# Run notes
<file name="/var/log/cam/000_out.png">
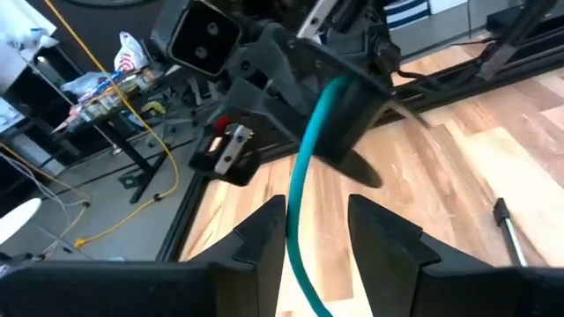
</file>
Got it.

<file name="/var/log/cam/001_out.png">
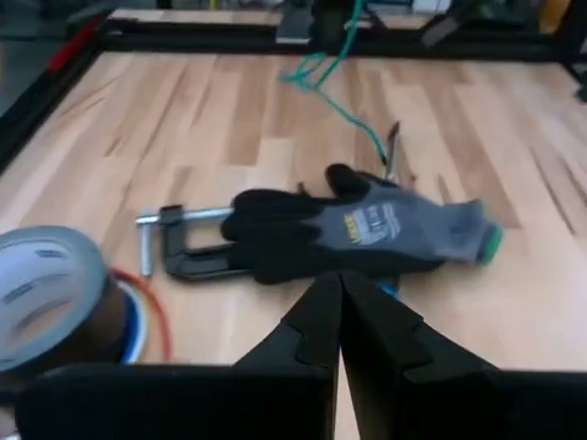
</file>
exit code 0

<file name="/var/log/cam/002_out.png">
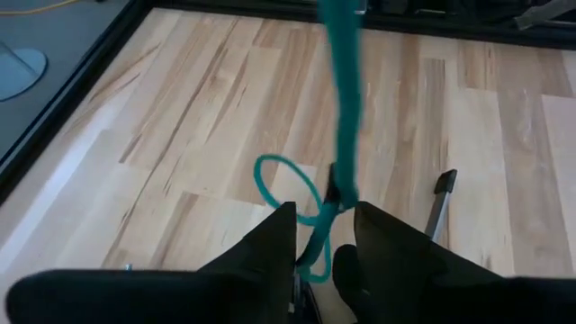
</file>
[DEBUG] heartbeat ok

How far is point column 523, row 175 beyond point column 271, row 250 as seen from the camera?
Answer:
About 0.21 m.
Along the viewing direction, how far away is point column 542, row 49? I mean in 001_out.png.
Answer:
About 0.62 m.
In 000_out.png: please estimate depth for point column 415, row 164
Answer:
About 0.38 m.
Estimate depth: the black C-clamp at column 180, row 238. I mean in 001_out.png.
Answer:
About 0.35 m.
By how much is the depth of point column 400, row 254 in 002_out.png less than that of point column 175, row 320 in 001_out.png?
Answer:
0.24 m.
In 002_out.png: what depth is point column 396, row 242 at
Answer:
About 0.07 m.
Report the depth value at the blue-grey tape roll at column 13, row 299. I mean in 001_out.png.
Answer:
About 0.27 m.
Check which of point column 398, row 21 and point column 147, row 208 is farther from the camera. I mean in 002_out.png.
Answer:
Point column 398, row 21.
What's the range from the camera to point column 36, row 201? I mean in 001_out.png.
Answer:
About 0.40 m.
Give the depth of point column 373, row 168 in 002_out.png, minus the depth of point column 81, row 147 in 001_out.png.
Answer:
-0.16 m.
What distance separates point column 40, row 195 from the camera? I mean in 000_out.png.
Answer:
About 3.62 m.
